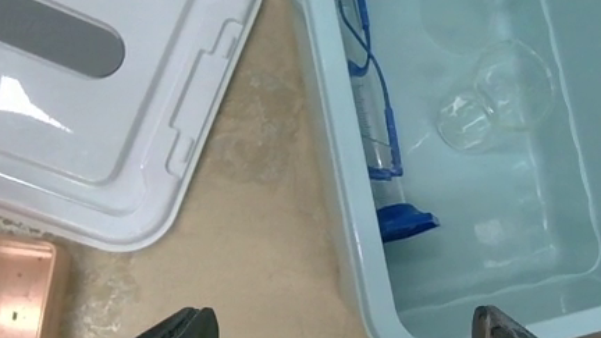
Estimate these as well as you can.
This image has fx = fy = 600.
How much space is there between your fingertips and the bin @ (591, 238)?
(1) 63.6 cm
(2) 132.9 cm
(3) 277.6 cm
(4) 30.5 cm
(4)
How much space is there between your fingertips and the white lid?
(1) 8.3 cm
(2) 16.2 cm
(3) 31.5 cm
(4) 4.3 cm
(3)
